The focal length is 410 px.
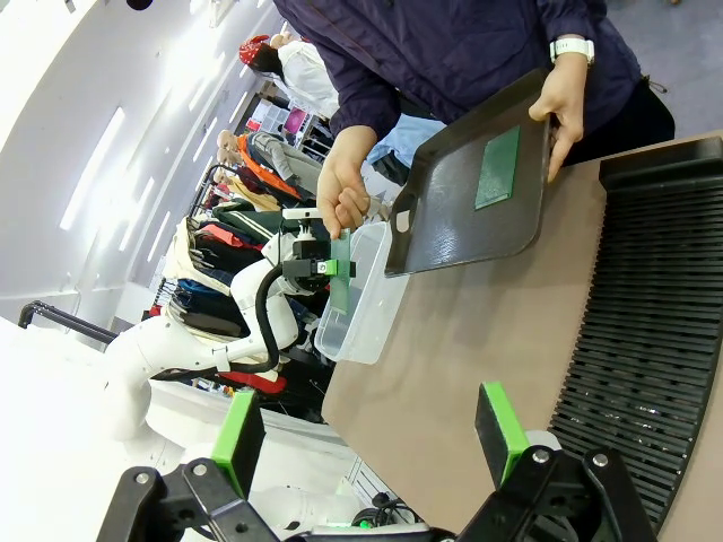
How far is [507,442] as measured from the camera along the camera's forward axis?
3.90 inches

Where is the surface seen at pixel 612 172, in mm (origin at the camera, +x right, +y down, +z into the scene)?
(315, -135, 436)

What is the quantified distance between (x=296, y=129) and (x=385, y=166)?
3.061 metres

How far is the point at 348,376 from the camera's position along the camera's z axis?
1025mm

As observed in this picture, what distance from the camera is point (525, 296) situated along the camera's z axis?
22.55 inches

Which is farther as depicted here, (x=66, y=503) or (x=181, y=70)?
(x=181, y=70)

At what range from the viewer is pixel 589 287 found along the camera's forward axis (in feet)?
1.539

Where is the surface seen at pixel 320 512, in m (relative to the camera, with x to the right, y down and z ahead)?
(-0.094, 0.521, 0.810)

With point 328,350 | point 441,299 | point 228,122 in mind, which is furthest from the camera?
point 228,122

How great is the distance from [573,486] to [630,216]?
459 mm

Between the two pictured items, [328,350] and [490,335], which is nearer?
[490,335]

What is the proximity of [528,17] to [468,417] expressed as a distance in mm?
595

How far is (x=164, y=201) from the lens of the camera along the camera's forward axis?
450.4 centimetres

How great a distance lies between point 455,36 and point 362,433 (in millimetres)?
781

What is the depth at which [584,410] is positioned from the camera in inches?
15.26

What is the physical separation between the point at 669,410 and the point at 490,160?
441 millimetres

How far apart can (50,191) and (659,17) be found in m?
3.807

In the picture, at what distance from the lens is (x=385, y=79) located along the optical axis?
2.279 ft

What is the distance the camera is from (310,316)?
6.550 ft

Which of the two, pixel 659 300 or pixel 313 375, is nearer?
pixel 659 300

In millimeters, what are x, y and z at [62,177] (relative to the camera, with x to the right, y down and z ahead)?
(-2114, -715, 2277)

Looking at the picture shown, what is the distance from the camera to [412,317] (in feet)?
2.781

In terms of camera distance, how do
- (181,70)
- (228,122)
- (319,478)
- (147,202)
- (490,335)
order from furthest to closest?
(228,122) → (147,202) → (181,70) → (319,478) → (490,335)
